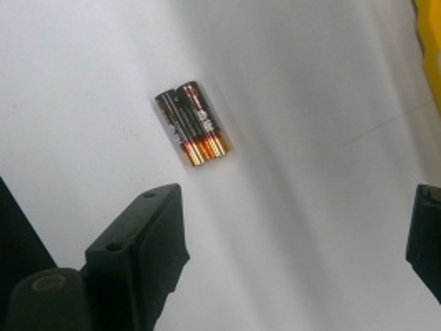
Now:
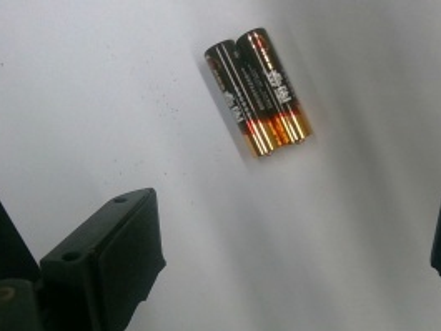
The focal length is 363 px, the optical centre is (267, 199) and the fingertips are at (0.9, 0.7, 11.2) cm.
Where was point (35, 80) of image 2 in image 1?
[38, 116]
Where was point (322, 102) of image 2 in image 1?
[239, 127]
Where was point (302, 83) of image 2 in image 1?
[224, 115]
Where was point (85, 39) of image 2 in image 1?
[72, 87]
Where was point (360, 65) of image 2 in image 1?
[265, 102]
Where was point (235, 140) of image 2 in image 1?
[178, 155]
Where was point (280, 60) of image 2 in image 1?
[206, 102]
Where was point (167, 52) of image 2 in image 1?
[129, 96]
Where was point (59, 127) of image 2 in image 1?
[55, 147]
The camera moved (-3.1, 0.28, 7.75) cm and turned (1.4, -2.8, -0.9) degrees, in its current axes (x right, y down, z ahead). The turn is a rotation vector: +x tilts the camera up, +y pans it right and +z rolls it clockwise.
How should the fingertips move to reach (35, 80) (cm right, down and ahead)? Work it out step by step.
Same point in image 1: (38, 116)
Lens distortion: small
With the camera's turn undone = (38, 116) rotated by (-1.4, 2.8, 0.9) degrees = (64, 124)
Parallax in y = 124 − 80 = 44 px
Pixels from centre = 124 − 199 = -75 px
Depth = (focal length × move down − pixels from centre × move ahead) / parallax = (363 × 0.28 − (-75) × 7.75) / 44 = (101.64 − (-581.25)) / 44 = 682.89 / 44 = 15.5 cm
Right of the camera = (x − centre x) × depth / focal length = (35 − 267) × 15.5 / 363 = -9.9 cm
Down from the camera = (y − centre y) × depth / focal length = (80 − 199) × 15.5 / 363 = -5.1 cm
From the fingertips = (right, down, depth) − fingertips = (-9.9, -5.1, 15.5) − (0.9, 0.7, 11.2) = (-10.8, -5.8, 4.3) cm
Between the fingers? no
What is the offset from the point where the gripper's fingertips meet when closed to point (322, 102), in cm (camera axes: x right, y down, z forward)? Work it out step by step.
Same point in image 1: (239, 127)
Lens distortion: small
With the camera's turn undone = (239, 127) rotated by (-1.4, 2.8, 0.9) degrees = (258, 136)
Parallax in x = 258 − 322 = -64 px
Pixels from centre = 258 − 267 = -9 px
Depth = (focal length × move right − pixels from centre × move ahead) / parallax = (363 × (-3.1) − (-9) × 7.75) / (-64) = (-1125.3 − (-69.75)) / (-64) = -1055.55 / (-64) = 16.5 cm
Right of the camera = (x − centre x) × depth / focal length = (322 − 267) × 16.5 / 363 = 2.5 cm
Down from the camera = (y − centre y) × depth / focal length = (102 − 199) × 16.5 / 363 = -4.4 cm
From the fingertips = (right, down, depth) − fingertips = (2.5, -4.4, 16.5) − (0.9, 0.7, 11.2) = (1.6, -5.1, 5.3) cm
Between the fingers? no
